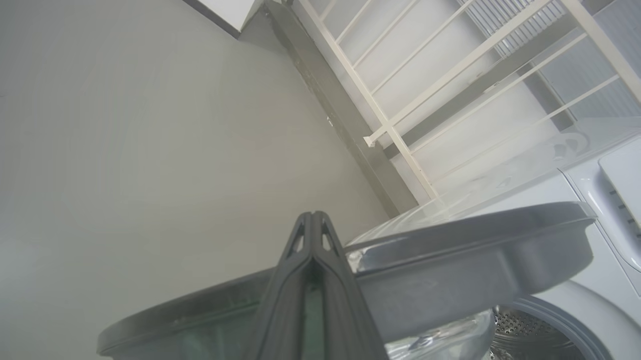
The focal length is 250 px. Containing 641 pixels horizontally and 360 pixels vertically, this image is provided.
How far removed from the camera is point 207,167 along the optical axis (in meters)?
0.723

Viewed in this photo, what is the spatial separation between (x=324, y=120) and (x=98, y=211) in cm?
94.3

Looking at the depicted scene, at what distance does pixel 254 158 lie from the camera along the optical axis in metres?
0.843

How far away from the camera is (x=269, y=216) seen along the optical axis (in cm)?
76.7

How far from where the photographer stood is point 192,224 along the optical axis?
61.9 cm

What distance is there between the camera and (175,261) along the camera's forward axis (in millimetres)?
555

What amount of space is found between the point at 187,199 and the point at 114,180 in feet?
0.534

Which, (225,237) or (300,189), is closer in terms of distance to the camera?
(225,237)

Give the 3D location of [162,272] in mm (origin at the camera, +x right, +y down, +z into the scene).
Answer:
(-343, 219, 529)

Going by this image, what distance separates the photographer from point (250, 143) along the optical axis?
0.864 meters

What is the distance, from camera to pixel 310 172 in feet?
3.207

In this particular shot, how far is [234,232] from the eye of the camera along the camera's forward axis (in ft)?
2.222

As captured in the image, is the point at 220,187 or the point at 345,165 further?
the point at 345,165

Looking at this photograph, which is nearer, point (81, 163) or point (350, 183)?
point (81, 163)

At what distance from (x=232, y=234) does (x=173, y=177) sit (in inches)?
8.72

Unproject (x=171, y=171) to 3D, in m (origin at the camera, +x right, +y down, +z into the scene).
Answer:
(-0.397, -0.006, 0.653)

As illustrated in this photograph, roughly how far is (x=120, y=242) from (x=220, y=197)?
0.816 feet
